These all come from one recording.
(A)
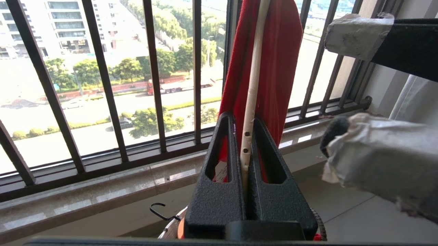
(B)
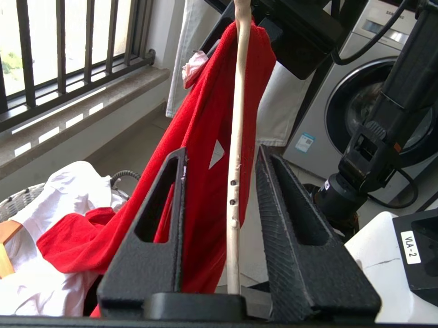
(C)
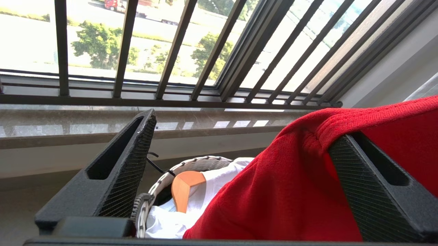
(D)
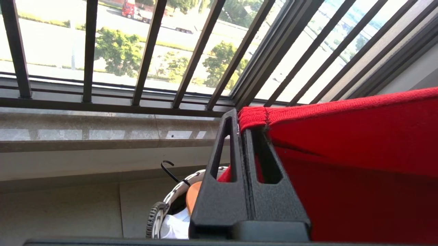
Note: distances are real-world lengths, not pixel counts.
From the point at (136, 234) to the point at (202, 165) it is 34.8 cm.
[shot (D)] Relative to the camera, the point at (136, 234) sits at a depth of 77.2 cm.
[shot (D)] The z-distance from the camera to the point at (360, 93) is 122.2 cm.
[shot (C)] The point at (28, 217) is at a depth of 65.4 cm.
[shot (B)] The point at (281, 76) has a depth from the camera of 86.4 cm.
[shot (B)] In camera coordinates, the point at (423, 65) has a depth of 44.3 cm.
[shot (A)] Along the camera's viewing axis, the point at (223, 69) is 83.1 cm out.
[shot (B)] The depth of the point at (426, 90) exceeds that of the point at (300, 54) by 18.2 cm.
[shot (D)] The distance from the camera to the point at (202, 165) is 93.6 cm.
